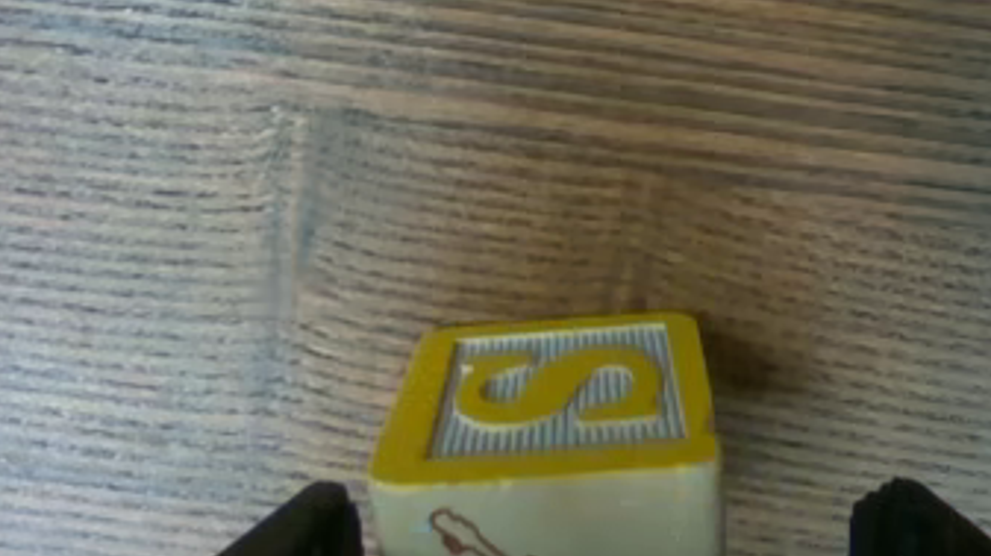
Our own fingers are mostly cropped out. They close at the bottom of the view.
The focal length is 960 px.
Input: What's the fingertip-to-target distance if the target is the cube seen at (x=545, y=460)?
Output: 2.1 cm.
